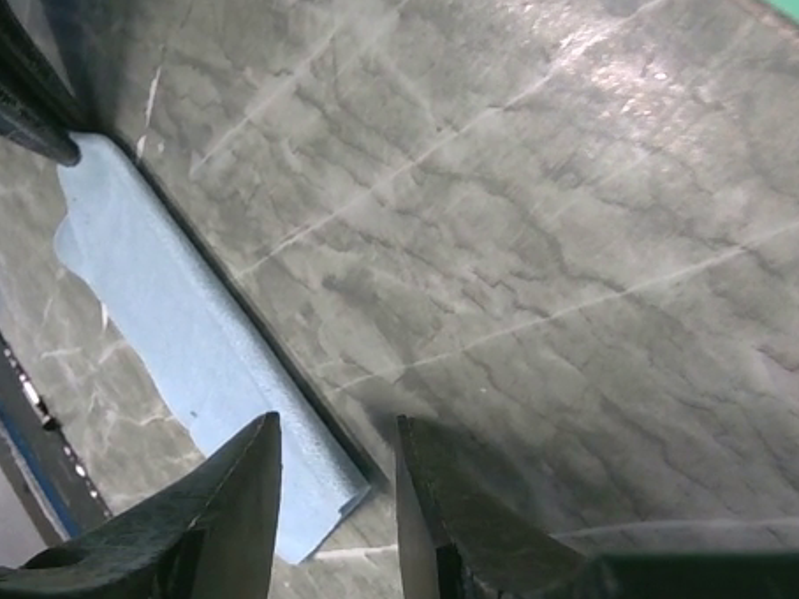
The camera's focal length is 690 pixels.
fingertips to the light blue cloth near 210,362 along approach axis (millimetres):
41
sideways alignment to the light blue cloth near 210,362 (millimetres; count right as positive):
-38
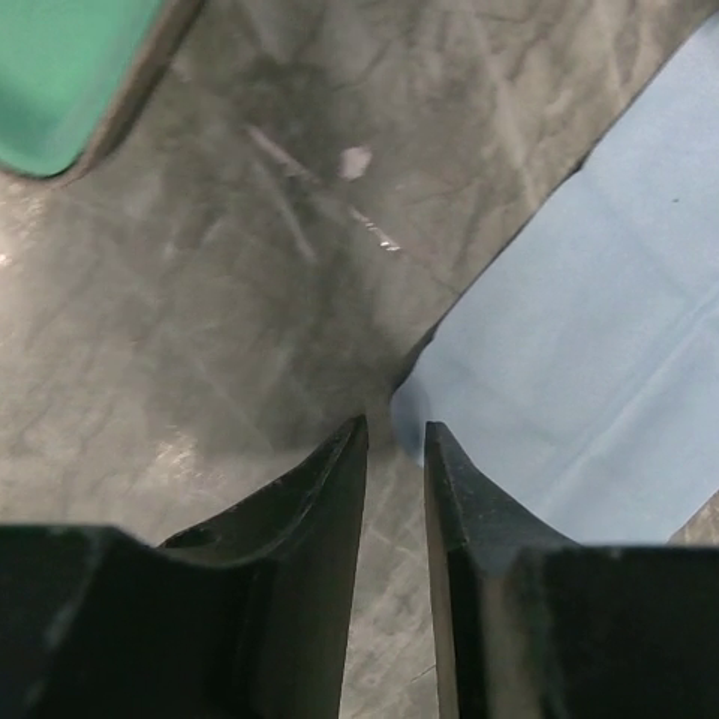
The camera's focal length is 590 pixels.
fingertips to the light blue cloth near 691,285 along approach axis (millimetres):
45
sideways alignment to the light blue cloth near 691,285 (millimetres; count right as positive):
85
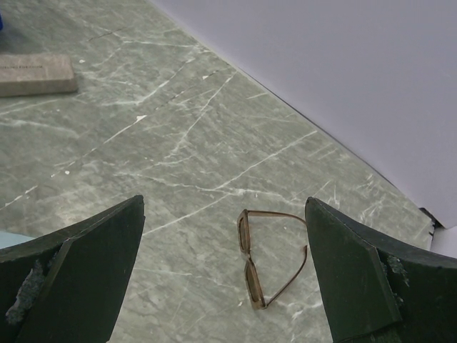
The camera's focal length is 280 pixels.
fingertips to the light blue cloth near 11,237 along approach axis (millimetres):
81
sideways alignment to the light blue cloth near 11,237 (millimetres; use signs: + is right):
-286
